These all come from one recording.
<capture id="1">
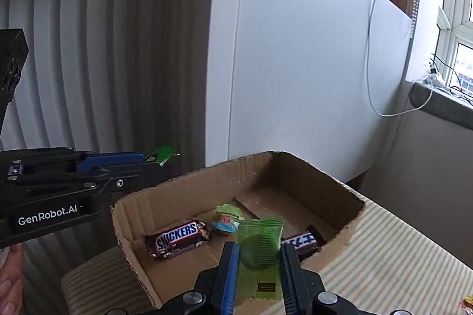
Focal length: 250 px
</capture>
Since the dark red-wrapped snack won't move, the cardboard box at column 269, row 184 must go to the left in the image to meet it.
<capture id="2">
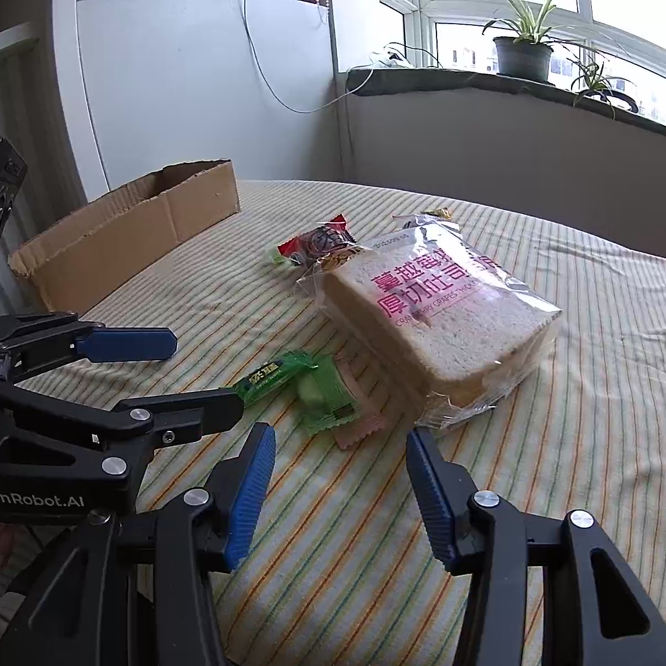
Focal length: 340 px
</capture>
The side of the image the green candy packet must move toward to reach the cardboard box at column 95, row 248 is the left.
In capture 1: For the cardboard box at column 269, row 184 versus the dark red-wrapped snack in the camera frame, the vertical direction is up.
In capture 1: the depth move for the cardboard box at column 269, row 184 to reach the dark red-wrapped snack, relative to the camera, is closer
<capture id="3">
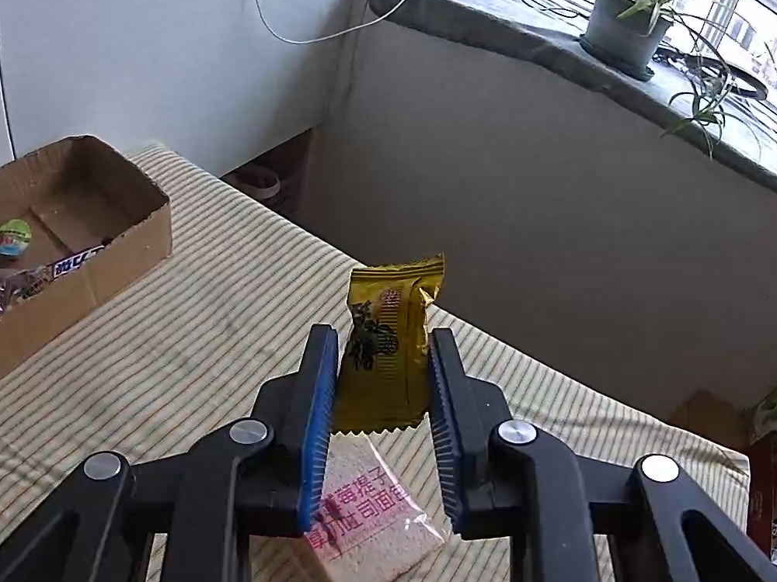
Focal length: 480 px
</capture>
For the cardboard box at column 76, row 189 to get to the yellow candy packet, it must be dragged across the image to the right.
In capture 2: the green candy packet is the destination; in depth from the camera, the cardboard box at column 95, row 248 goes closer
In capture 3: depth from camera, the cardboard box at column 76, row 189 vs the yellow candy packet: farther
